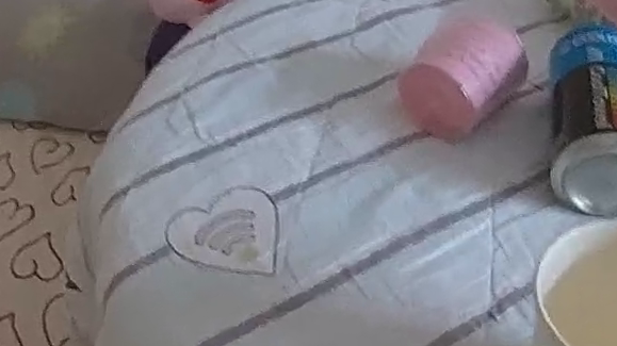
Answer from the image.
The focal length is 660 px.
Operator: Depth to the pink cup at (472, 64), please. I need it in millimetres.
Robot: That's 377 mm.
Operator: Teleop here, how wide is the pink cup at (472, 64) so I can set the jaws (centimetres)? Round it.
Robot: The pink cup at (472, 64): about 6 cm.
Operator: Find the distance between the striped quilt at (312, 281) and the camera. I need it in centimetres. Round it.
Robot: Its depth is about 33 cm.
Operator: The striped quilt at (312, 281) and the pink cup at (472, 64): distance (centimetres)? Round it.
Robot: Somewhere around 16 cm.
